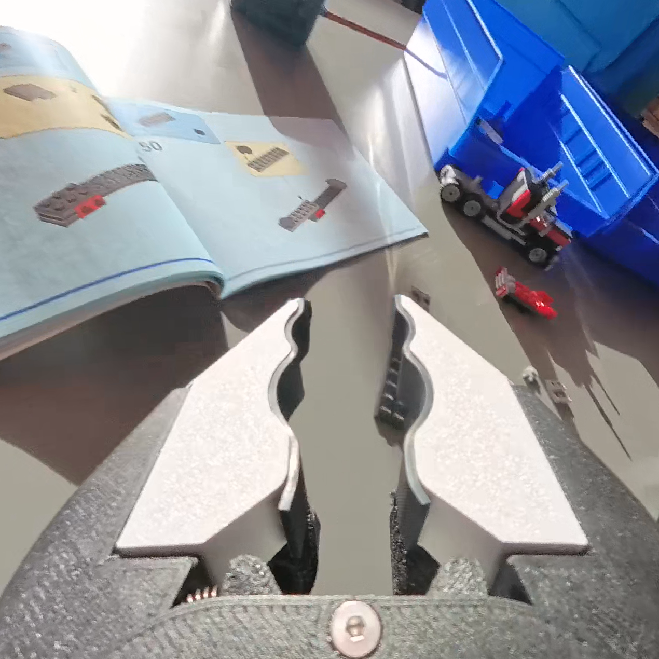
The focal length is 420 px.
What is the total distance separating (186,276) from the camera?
0.539 ft

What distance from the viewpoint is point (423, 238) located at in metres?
0.32

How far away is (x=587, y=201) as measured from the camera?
1.487ft

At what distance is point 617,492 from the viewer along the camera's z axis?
0.07 metres

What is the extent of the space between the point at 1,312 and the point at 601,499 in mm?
170

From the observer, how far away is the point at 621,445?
294mm

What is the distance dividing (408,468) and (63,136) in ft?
0.58

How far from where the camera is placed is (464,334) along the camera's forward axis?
0.911 feet

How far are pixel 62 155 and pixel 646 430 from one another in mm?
421

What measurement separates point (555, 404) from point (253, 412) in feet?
0.87

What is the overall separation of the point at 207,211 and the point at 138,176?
0.144ft

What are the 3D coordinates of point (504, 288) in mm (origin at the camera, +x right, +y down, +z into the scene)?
(139, -32, 321)

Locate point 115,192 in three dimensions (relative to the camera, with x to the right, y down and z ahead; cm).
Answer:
(-8.0, -5.2, 16.6)

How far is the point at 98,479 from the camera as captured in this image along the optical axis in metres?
0.07

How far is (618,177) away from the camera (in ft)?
1.42

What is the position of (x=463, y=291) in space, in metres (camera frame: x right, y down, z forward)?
(0.101, -0.028, 0.307)

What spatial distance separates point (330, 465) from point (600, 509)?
0.401ft

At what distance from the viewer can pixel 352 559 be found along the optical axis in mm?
157
